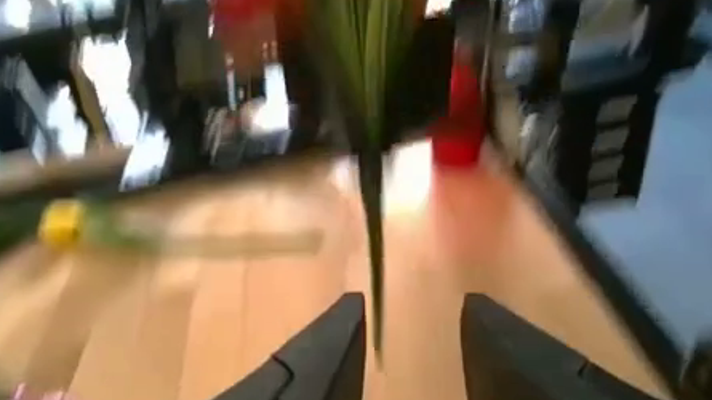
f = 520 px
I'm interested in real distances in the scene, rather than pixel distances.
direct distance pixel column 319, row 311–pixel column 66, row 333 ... 232 millimeters
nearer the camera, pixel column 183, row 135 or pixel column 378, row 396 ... Pixel column 378, row 396
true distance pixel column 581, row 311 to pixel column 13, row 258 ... 578 millimeters
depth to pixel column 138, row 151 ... 687 millimeters
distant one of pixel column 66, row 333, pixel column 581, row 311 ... Pixel column 66, row 333
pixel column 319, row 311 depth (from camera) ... 426 millimeters
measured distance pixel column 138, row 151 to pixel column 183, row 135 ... 104 millimeters
